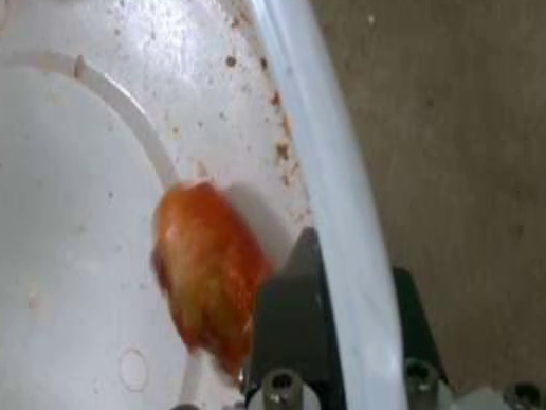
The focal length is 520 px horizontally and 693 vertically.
Q1. 40 cm — is the surface at (341, 15) closer than that to the camera? Reply YES or NO.
A1. NO

Q2. Work out how far the surface at (2, 116) is from the camera's viewpoint.
A2. 17.9 cm

Q3. ok so the surface at (179, 170) and the surface at (470, 213), which one is further away from the camera in this shot
A3. the surface at (470, 213)

Q4. How far into the scene is the surface at (473, 250), counting from the camera?
A4. 72.5 cm

Q5. What's the camera's distance to the surface at (115, 6)?
A5. 17.0 cm

Q6. Work out how far the surface at (470, 315) is from the camera's viewpoint.
A6. 74.1 cm

Q7. How far is the surface at (179, 170) to the surface at (341, 15)?
A7. 62.8 cm

